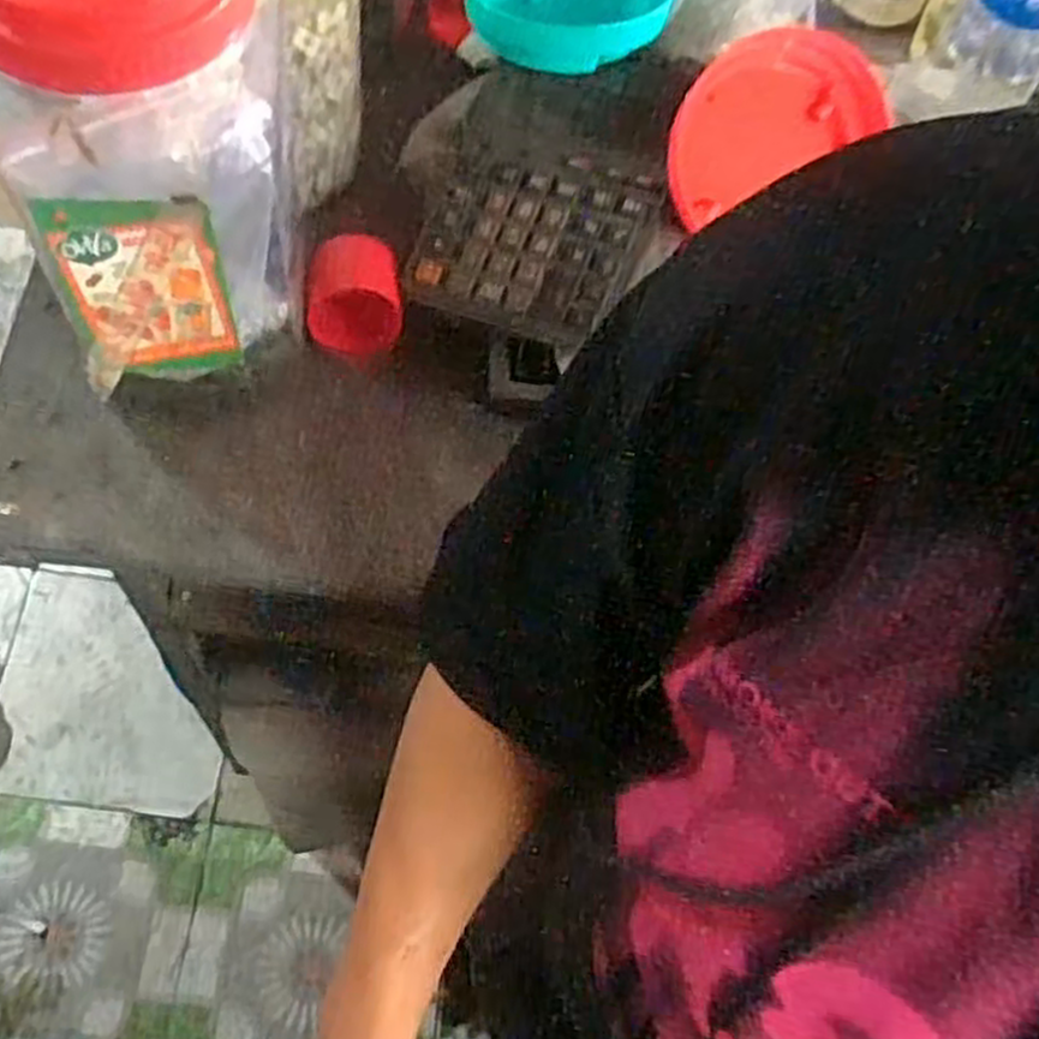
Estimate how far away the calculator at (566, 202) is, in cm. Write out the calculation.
Edges: (555, 76), (556, 350)
True size ~ 18.6 cm
Size in the image = sqrt((556 - 555)**2 + (350 - 76)**2) = 274 px
Focal length ~ 950 px
Distance from the camera = focal length * true size / size in the image = 950 * 18.6 / 274 = 64.5 cm
